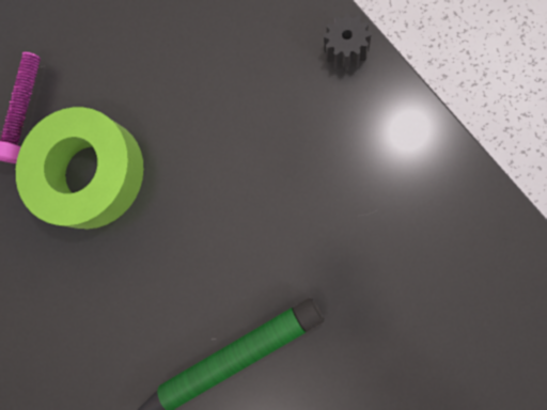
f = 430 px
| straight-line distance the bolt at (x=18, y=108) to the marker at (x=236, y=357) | 19 cm |
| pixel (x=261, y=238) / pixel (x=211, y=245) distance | 3 cm |
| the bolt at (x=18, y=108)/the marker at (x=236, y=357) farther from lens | the bolt |
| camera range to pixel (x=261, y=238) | 23 cm |
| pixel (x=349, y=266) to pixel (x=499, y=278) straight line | 7 cm |
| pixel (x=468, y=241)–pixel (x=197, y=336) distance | 15 cm |
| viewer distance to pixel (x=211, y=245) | 23 cm |
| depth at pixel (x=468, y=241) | 21 cm |
